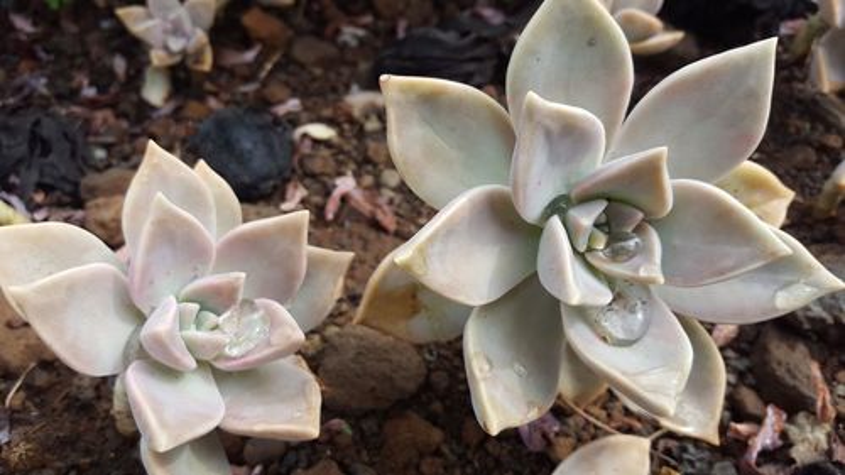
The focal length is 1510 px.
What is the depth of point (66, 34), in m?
0.440
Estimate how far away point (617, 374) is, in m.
0.283
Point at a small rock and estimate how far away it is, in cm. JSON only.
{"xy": [367, 371], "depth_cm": 35.0}
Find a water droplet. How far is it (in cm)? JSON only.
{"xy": [624, 316], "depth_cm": 30.0}
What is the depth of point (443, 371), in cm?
35.9
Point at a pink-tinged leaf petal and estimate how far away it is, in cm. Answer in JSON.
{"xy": [705, 114], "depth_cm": 30.4}
